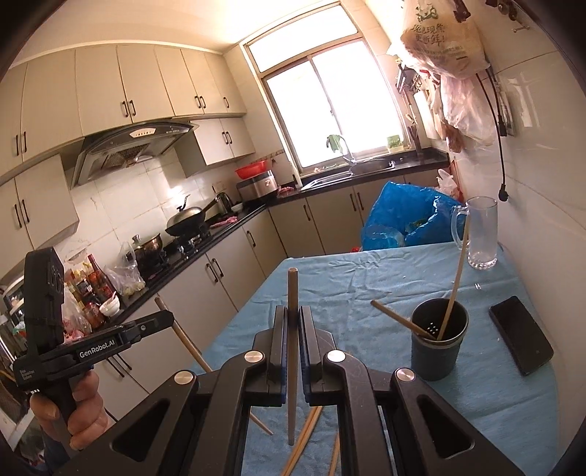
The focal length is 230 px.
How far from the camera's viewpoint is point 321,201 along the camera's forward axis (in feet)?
5.250

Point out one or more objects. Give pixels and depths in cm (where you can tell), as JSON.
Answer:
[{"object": "glass mug", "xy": [480, 234]}, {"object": "dark cylindrical holder", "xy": [438, 352], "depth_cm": 20.8}, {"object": "black phone", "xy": [520, 337]}, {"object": "blue plastic bag", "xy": [403, 216], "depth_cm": 78.6}]

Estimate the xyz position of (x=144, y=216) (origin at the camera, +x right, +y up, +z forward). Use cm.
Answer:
(-106.1, 27.2, 139.0)

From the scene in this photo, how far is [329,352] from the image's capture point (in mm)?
80

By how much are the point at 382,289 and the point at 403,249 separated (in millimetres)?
178

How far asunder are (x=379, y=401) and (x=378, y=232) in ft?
2.655

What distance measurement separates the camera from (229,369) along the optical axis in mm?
71

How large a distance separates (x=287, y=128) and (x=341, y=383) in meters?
2.368

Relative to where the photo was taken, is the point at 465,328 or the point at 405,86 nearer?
the point at 465,328

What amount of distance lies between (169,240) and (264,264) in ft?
2.541

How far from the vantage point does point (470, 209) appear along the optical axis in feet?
1.166

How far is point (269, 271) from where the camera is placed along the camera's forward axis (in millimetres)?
1756

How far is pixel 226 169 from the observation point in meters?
2.172

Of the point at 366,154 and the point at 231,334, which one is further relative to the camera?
the point at 366,154

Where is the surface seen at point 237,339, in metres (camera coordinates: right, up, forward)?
(-0.119, -0.201, 0.492)

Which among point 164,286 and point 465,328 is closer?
point 465,328

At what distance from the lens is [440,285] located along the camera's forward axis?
0.397 metres

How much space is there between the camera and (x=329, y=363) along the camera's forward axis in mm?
75
